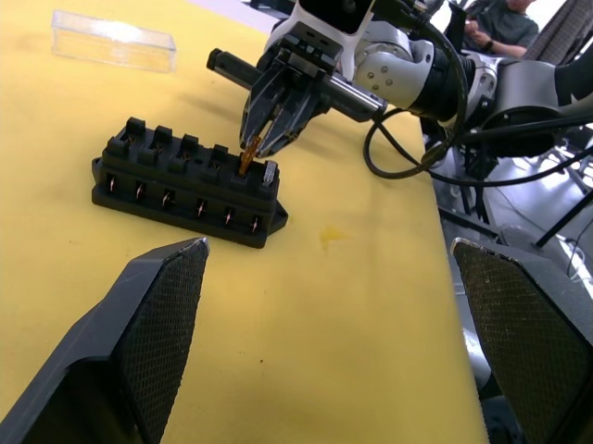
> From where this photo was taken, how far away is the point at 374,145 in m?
0.360
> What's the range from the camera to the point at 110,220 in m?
0.190
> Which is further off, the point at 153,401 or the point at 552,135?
point at 552,135
